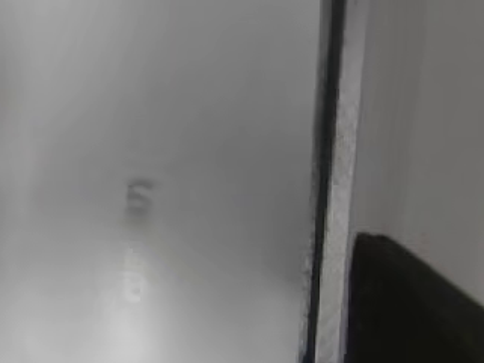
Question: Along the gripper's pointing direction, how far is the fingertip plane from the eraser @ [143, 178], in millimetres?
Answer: About 24 millimetres, forward only.

